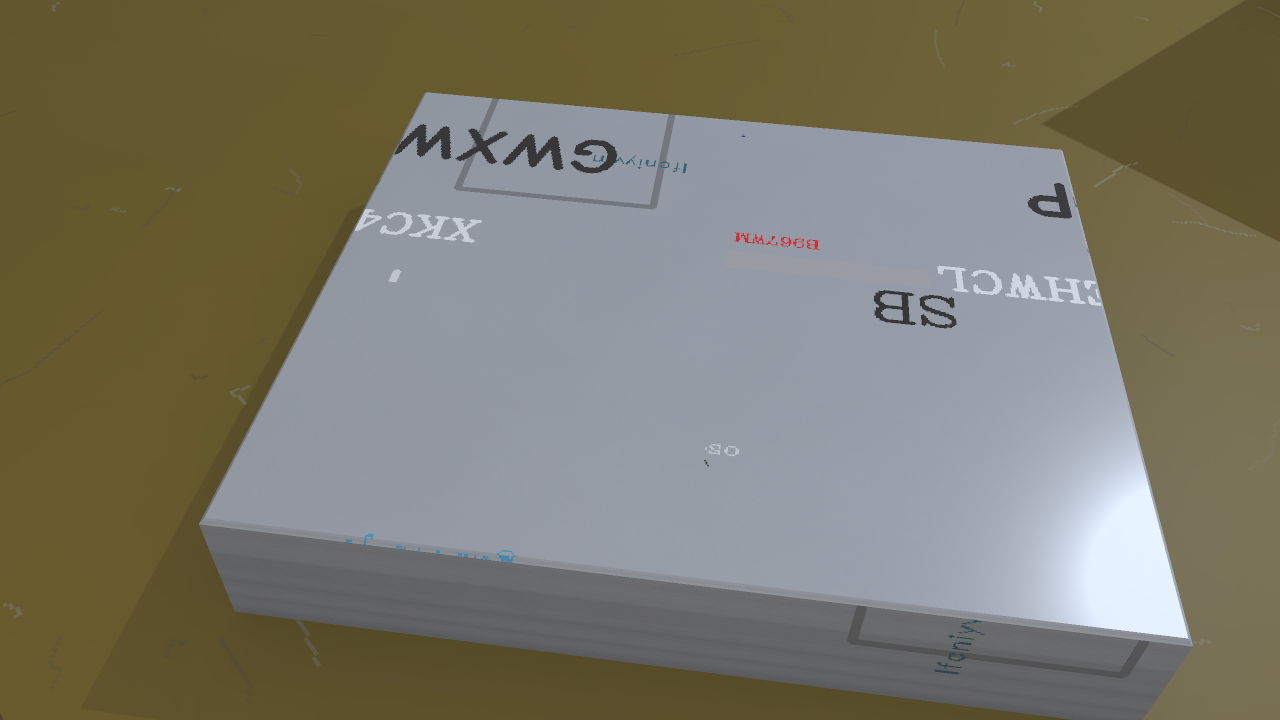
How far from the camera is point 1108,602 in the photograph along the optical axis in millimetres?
170

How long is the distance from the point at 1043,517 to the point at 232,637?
0.459 feet

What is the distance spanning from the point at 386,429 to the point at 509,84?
166 millimetres

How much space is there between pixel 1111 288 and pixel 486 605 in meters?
0.173

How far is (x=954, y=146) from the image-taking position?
261 millimetres

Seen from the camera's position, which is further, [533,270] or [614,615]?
[533,270]

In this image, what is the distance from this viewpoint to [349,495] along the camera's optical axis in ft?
0.596

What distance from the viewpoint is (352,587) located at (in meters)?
0.185

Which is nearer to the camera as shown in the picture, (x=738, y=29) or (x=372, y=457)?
(x=372, y=457)

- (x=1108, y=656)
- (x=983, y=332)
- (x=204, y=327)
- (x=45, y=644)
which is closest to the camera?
(x=1108, y=656)

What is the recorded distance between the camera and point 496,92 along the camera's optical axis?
0.325 metres

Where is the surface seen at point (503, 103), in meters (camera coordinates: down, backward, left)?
(-0.063, -0.270, 0.033)

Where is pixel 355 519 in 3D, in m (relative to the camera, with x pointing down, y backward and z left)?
(0.026, -0.178, 0.046)

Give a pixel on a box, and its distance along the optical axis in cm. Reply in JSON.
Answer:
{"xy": [717, 415], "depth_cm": 19.7}

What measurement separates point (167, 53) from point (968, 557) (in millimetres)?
283

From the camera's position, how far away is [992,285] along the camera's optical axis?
22.5cm

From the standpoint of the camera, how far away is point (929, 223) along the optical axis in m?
0.239

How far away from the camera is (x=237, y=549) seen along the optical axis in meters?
0.181
